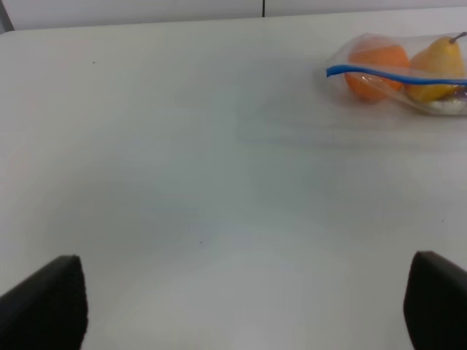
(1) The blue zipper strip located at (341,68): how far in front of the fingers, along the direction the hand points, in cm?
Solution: roughly 35.3 cm
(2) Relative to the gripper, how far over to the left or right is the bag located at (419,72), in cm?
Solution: right: 17.8 cm
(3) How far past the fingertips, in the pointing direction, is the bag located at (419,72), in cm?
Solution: roughly 34.3 cm
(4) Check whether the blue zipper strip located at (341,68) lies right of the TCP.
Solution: yes
